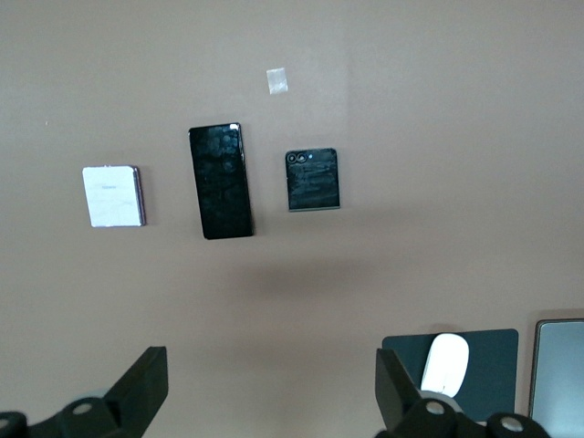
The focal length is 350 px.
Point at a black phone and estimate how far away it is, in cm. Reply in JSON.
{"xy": [217, 143], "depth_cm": 47.4}
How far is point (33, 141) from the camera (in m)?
0.49
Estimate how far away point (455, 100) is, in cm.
45.8
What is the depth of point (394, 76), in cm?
45.3
